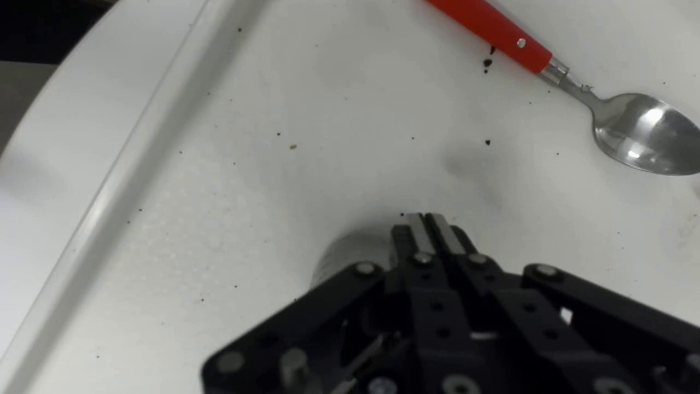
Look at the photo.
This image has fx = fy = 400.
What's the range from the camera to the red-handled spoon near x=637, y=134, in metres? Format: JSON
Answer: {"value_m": 0.240}
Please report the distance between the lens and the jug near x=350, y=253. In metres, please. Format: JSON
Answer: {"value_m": 0.268}
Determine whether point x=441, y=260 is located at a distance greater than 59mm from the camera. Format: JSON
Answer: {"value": true}
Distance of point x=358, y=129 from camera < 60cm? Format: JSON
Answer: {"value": true}
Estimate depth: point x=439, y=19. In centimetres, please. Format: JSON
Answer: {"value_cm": 23.4}
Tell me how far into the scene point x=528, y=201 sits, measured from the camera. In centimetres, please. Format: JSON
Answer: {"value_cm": 26.3}
